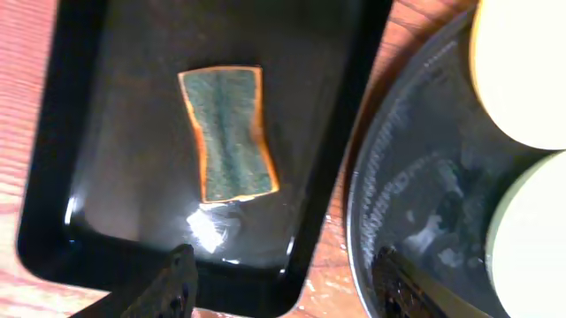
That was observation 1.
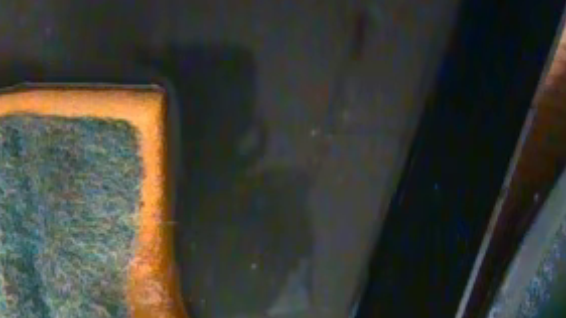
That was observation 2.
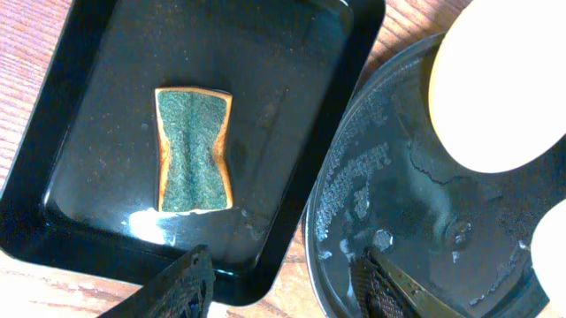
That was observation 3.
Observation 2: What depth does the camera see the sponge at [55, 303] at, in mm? I'd say 128 millimeters.
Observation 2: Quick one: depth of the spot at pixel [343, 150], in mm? It's 160 millimeters away.
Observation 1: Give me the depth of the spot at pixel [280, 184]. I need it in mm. Estimated at 226 millimeters.
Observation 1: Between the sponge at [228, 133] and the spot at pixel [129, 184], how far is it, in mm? I'd say 90 millimeters.
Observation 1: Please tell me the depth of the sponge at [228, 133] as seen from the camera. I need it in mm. It's 190 millimeters away.
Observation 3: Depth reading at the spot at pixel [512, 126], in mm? It's 297 millimeters away.
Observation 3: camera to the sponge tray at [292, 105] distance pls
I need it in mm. About 246 millimeters from the camera.
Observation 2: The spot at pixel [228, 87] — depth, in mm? Approximately 154 millimeters.
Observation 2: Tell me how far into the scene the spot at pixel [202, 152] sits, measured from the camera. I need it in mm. I'd estimate 155 millimeters.
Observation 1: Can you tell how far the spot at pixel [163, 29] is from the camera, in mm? It's roughly 199 millimeters from the lens.
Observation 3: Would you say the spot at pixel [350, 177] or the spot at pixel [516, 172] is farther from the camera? Looks like the spot at pixel [516, 172].
